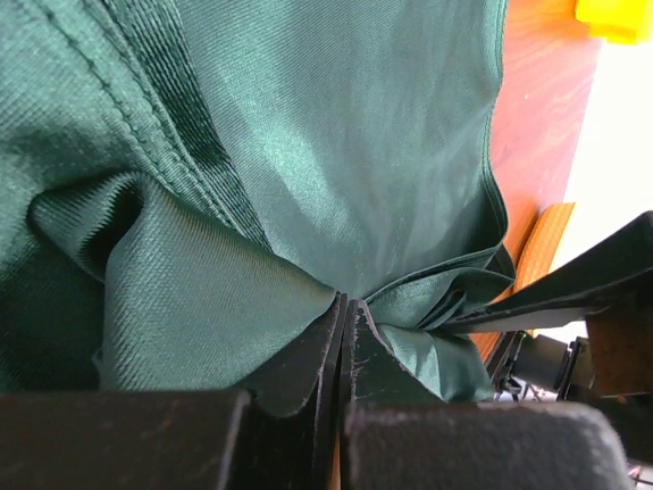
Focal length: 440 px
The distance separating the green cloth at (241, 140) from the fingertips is 7.0 cm.
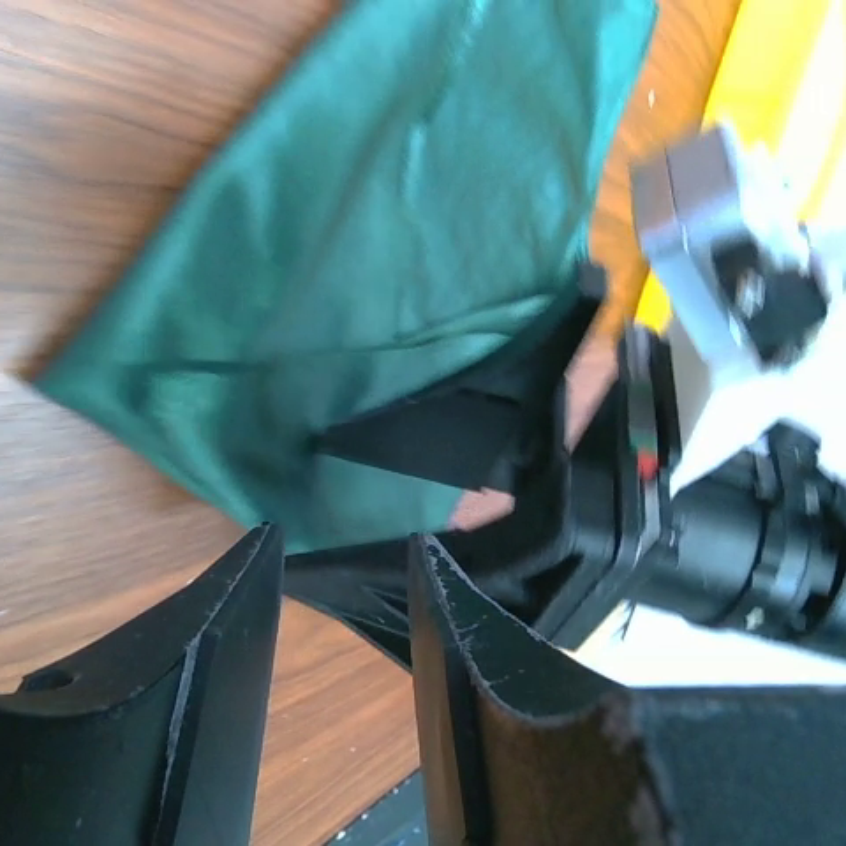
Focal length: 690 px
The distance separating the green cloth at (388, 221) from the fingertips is 16.3 cm.
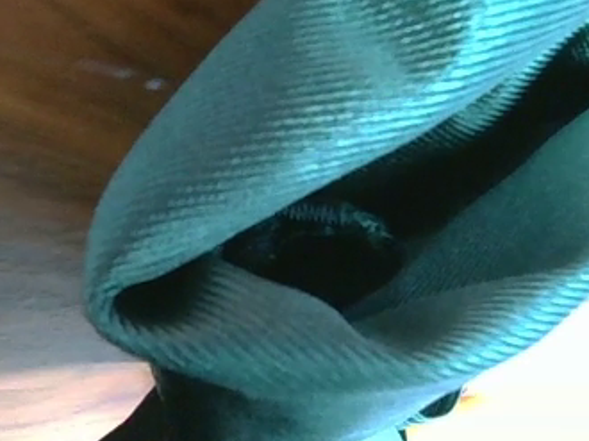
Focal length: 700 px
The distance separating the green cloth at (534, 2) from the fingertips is 10.4 cm.
